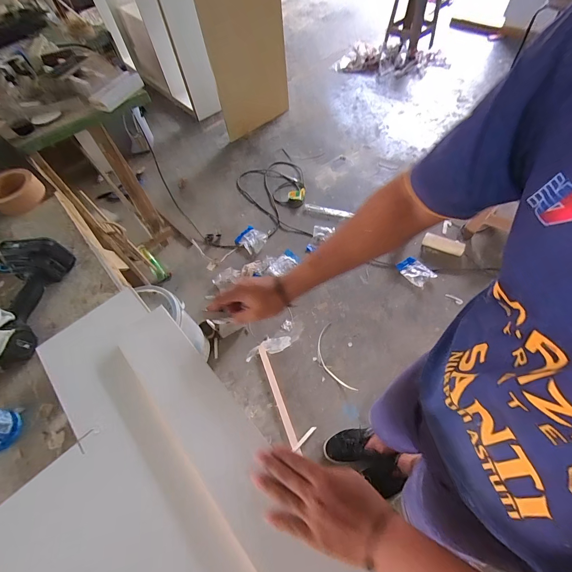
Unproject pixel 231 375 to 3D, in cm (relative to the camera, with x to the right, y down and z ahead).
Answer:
(-23.6, 38.8, 128.7)

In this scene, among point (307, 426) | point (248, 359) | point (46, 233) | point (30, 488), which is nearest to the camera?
point (30, 488)

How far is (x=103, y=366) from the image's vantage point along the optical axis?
0.487 metres

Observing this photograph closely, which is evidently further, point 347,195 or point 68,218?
point 347,195

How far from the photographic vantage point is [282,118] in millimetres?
2278

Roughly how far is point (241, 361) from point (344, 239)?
1035 millimetres

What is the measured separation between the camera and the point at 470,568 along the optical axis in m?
0.261

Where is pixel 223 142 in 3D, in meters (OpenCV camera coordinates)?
(-0.510, -1.167, 2.429)

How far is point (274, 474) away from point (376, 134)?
2.410m

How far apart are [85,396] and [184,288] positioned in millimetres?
1165

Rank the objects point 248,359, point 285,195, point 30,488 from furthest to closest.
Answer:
1. point 285,195
2. point 248,359
3. point 30,488

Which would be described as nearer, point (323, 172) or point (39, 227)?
point (39, 227)

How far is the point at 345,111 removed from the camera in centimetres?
241.4

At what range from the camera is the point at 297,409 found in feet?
4.040

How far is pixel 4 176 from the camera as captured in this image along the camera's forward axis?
2.430 feet

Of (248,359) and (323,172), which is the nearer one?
(248,359)

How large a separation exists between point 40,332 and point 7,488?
266 mm

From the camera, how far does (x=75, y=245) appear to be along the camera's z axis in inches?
27.04

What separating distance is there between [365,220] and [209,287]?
4.425ft

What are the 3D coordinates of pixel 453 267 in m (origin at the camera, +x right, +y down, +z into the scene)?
(0.860, -0.096, 1.531)

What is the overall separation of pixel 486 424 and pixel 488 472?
0.048 m

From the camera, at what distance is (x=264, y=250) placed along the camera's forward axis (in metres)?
1.667

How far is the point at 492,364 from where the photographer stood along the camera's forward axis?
27.9 cm
